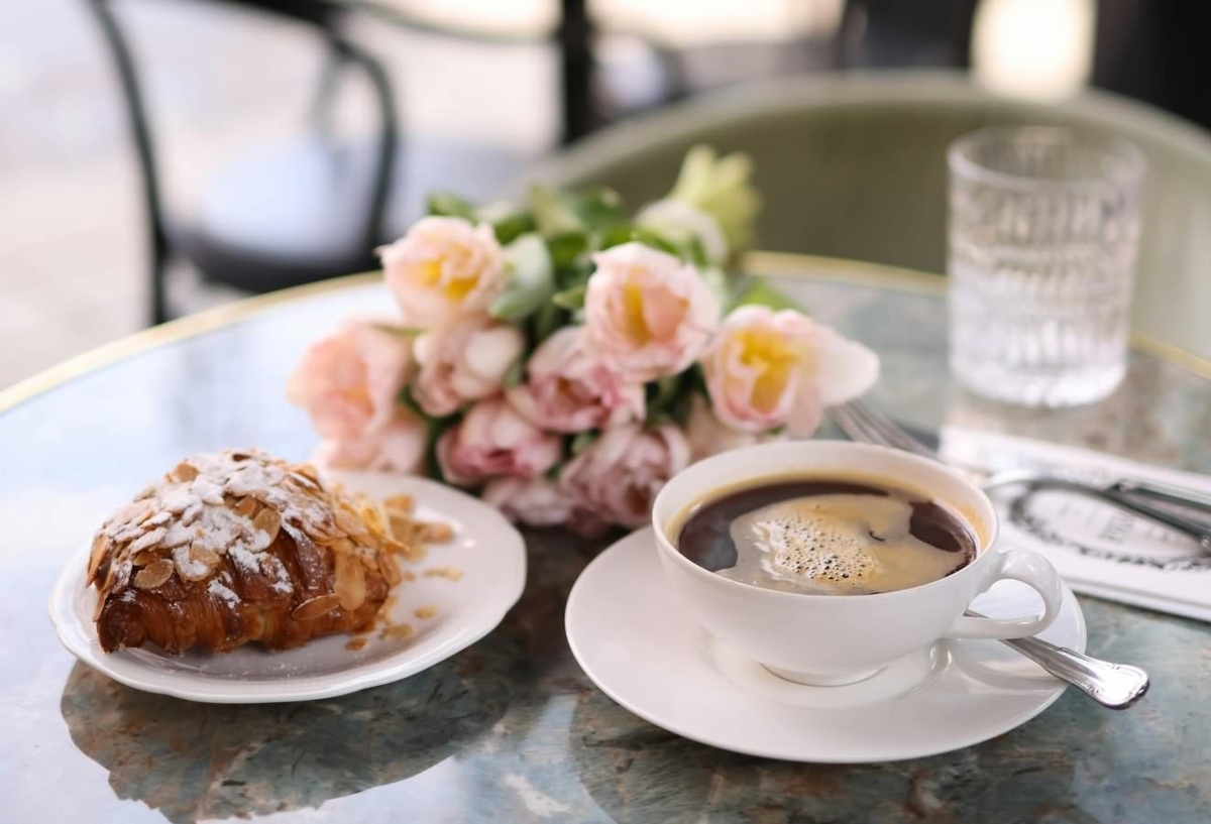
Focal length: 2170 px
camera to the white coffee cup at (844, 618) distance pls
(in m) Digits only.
0.628
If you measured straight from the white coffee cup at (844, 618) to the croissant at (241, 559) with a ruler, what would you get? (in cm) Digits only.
19.2
